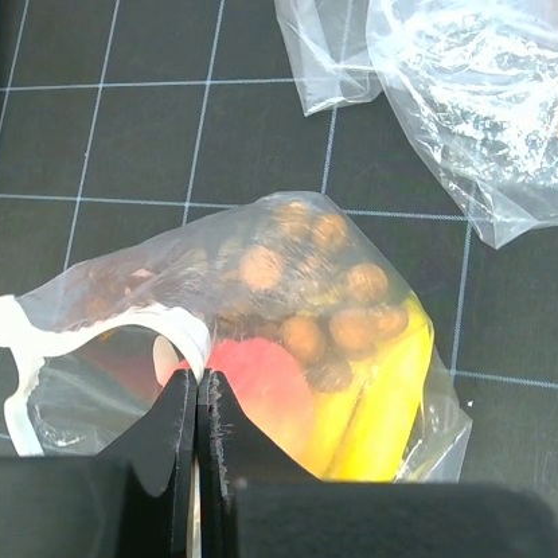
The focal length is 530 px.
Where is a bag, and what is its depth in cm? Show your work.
Position in the image: (323, 30)
Edge pixels: (289, 58), (365, 45)
Apparent size = √((365 − 289)² + (58 − 45)²) = 77 px
Actual size ≈ 5.8 cm
Distance from the camera = focal length × actual size ÷ apparent size = 530 × 5.8 ÷ 77 = 39.9 cm
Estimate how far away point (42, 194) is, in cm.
47.9
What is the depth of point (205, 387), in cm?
12.7
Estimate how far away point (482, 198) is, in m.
0.355
